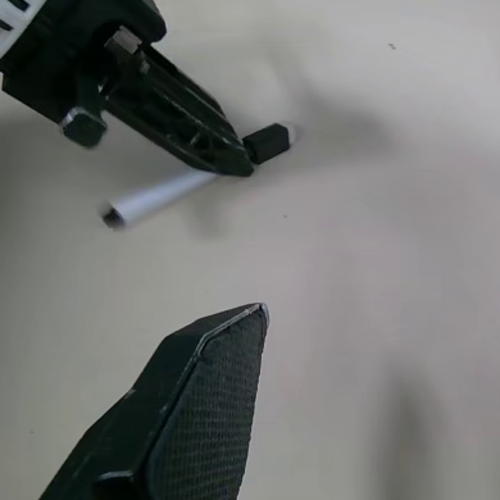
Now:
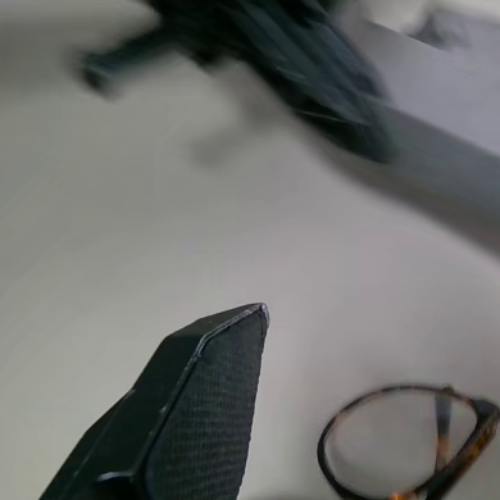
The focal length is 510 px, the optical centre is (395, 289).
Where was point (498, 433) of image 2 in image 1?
out of view
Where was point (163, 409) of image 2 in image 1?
on the gripper
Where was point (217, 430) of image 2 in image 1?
on the gripper
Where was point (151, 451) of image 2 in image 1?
on the gripper
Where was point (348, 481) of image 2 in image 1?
out of view
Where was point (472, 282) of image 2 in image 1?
out of view
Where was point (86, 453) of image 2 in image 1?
on the gripper
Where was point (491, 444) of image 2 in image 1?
out of view
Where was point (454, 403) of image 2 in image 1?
out of view
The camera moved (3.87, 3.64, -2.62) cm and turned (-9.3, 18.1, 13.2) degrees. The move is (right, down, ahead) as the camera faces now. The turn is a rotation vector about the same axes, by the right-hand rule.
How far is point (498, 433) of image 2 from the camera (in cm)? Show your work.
Match in image 1: out of view, so can't triangulate
Depth ≈ 18.0 cm
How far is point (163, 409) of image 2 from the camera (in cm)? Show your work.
Match in image 1: it moves with the camera, so can't triangulate
Depth ≈ 6.2 cm
